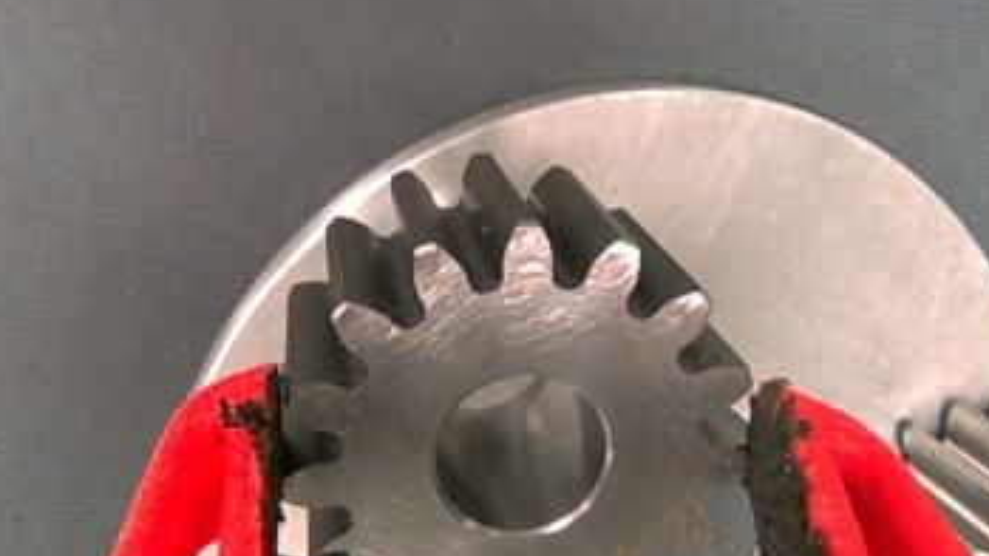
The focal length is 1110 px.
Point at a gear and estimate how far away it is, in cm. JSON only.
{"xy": [520, 446], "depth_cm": 10.2}
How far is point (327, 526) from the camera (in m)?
0.098
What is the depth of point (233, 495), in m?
0.081
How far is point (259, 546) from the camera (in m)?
0.076
